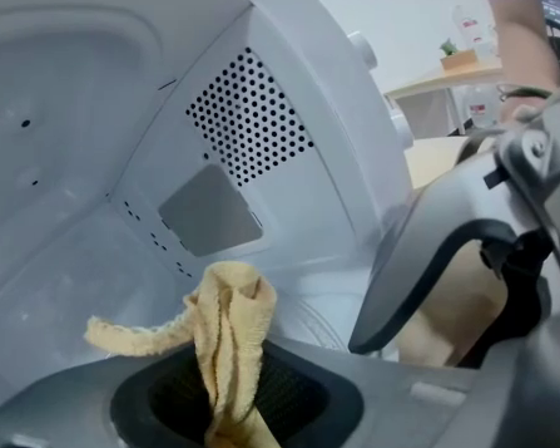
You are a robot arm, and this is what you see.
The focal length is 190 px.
Work out how far the perforated side wall at (247,114) is from the camera's viewpoint. Answer in cm. Round it.
10 cm.
Taking depth into account, what's the distance between the perforated side wall at (247,114) and the spot at pixel (178,187) in cm? Round it.
9 cm.
Depth of the spot at pixel (102,121) from the viewer in cm? Round it.
8 cm.
Pick the nearer of the spot at pixel (272,94) and the spot at pixel (259,172).
The spot at pixel (272,94).
